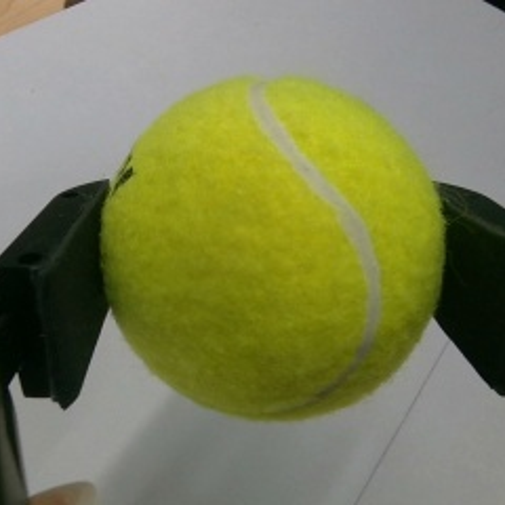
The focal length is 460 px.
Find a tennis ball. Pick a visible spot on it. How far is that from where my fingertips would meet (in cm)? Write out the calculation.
Where the fingertips would meet: pixel (255, 232), depth ≈ 10.8 cm
Tennis ball: pixel (270, 243), depth ≈ 7.4 cm
Ahead = object depth - fingertip depth = 7.4 - 10.8 = -3.4 cm
Right of the fingertips ≈ 0.1 cm
Down from the fingertips ≈ 0.3 cm
Distance = sqrt(ahead^2 + right^2 + down^2) = sqrt((-3.4)^2 + 0.1^2 + 0.3^2) = 3.4 cm
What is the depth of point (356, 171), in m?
0.076
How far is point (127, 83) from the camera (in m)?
0.270
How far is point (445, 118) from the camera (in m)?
0.301
